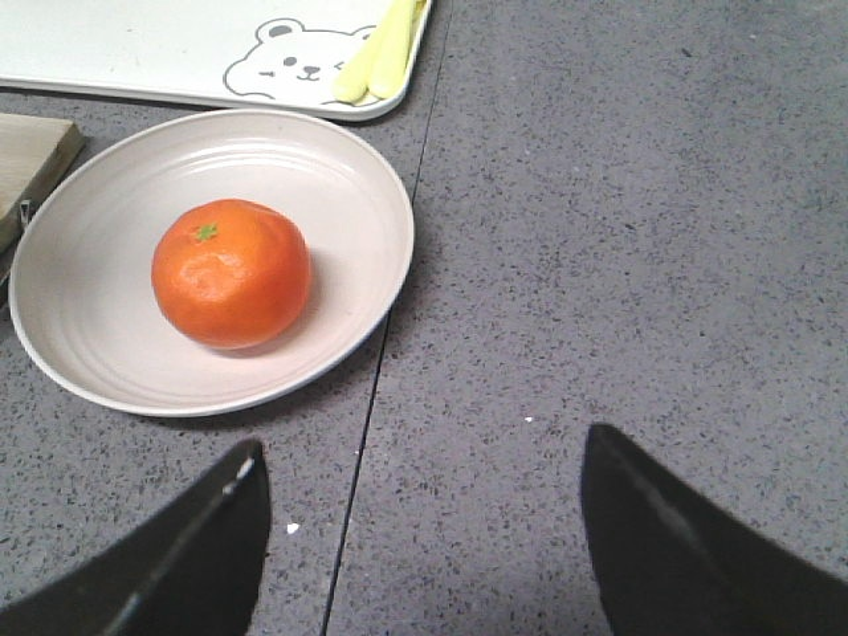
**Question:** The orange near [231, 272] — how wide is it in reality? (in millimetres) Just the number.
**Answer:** 70

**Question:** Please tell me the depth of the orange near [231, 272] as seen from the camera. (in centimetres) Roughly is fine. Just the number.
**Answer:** 28

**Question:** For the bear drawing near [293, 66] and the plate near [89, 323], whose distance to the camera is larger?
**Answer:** bear drawing

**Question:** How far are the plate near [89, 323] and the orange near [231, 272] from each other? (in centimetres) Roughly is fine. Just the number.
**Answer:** 10

